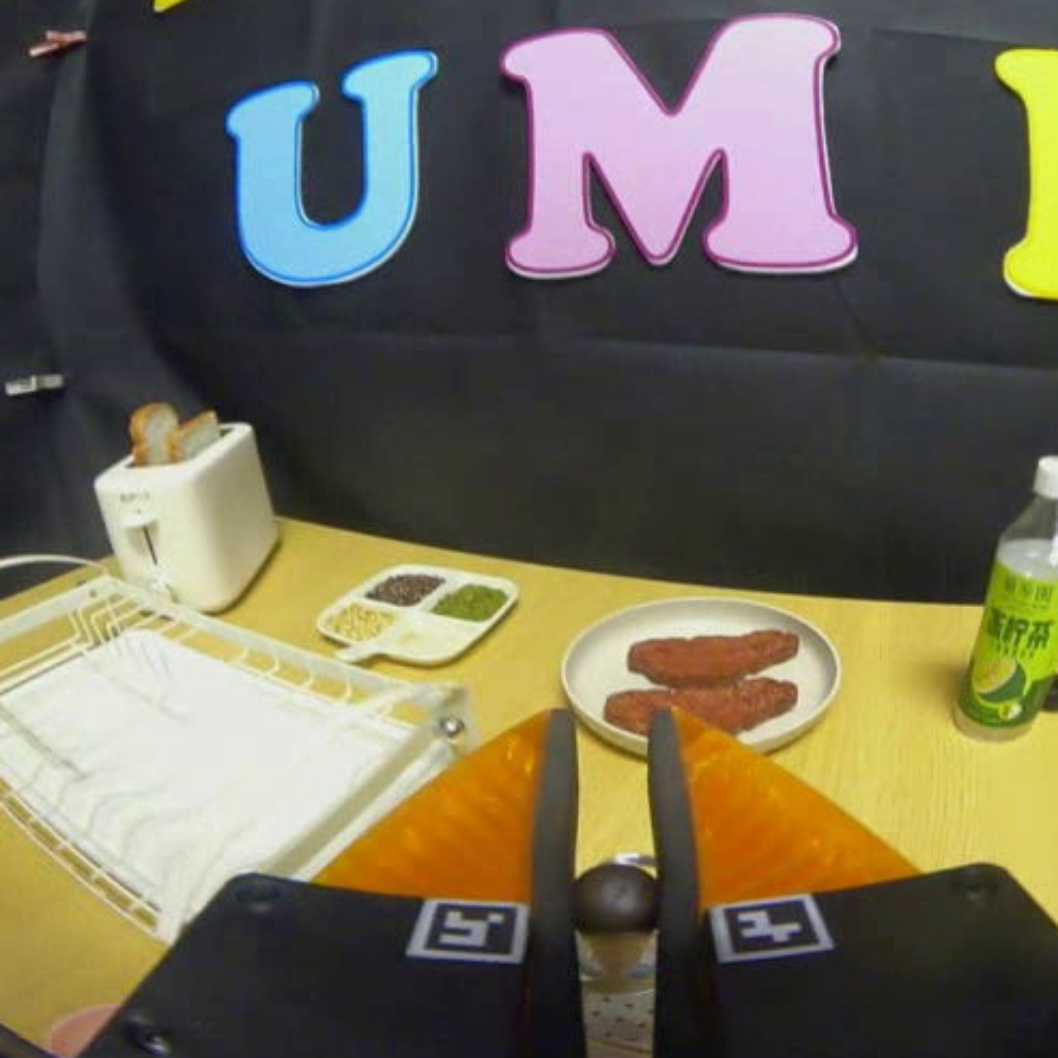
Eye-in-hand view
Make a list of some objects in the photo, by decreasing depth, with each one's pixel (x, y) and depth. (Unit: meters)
colorful letter cutout: [278, 239]; 0.747 m
bread slice: [151, 426]; 0.594 m
colorful letter cutout: [751, 106]; 0.585 m
white toaster: [201, 527]; 0.560 m
white divided tray: [418, 633]; 0.543 m
white plate: [594, 667]; 0.495 m
brown meat piece: [721, 659]; 0.486 m
brown meat piece: [734, 708]; 0.427 m

